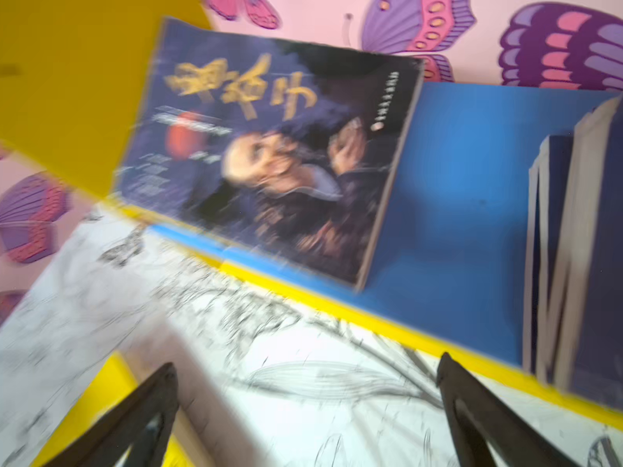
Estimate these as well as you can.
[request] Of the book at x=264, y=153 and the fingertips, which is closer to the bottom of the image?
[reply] The fingertips.
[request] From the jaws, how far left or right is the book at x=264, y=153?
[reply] 2.9 cm to the left.
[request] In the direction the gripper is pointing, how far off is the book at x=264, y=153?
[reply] 12.8 cm.
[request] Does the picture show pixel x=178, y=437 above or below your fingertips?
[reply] Below.
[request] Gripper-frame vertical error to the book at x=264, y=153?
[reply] 4.7 cm up.
